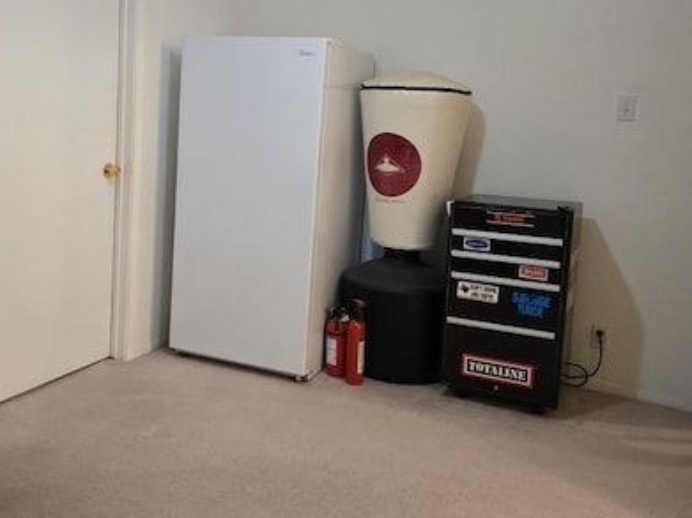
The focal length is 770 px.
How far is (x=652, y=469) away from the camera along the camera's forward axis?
2928 millimetres

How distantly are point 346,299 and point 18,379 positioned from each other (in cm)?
150

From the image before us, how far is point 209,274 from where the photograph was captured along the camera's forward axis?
3.58 meters

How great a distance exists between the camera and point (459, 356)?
337 centimetres

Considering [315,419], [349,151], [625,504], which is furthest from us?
[349,151]

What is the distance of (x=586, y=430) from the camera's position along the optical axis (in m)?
3.23

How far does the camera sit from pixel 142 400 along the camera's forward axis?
123 inches

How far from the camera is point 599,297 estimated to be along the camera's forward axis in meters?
3.68

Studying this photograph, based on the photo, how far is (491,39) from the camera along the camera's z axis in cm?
368

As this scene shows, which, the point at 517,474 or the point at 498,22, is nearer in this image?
the point at 517,474

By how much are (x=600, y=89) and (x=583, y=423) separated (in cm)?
145

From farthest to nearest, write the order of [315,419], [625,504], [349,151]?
[349,151] → [315,419] → [625,504]

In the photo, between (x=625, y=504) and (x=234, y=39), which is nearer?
(x=625, y=504)

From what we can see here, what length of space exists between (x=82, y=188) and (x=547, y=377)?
6.86 feet

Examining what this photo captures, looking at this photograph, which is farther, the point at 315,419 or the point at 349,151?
the point at 349,151

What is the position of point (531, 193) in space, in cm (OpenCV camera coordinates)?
(86, -31, 371)

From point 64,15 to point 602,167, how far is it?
242 cm

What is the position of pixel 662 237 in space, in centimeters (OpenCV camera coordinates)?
(137, -10, 354)

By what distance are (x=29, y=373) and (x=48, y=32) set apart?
4.57ft

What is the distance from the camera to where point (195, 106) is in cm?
346

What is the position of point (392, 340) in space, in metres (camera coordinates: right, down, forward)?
(0.20, 0.36, 3.54)

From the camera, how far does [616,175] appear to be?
3567mm

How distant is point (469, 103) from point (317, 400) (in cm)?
154
